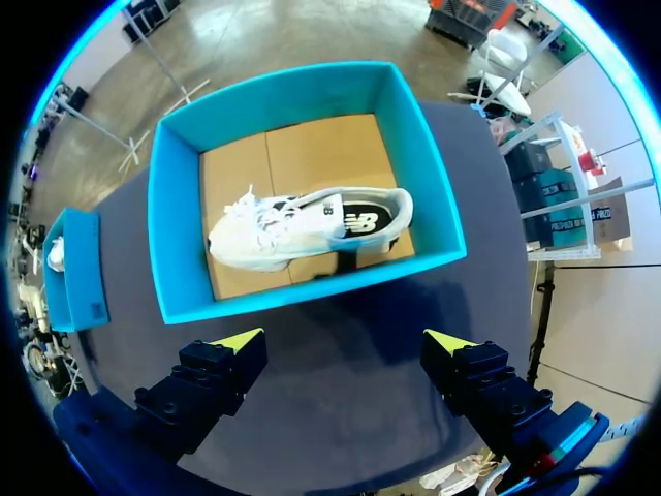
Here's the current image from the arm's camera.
Input: camera distance: pixel 205,282 less than the white sneaker near 311,221? Answer yes or no.
Output: no
Input: Which one is closer up, pixel 329,92 or pixel 458,283?
Output: pixel 329,92
Input: Check whether the distance from the camera to pixel 390,80 exceeds 130 mm. Answer yes or no.
Output: yes
Input: Camera distance of pixel 215,299 (mm)? Roughly is fine.
Output: 323 mm
Input: I need to know: is pixel 235,272 nearer the camera than pixel 162,240 is? Answer yes or no.
Output: no
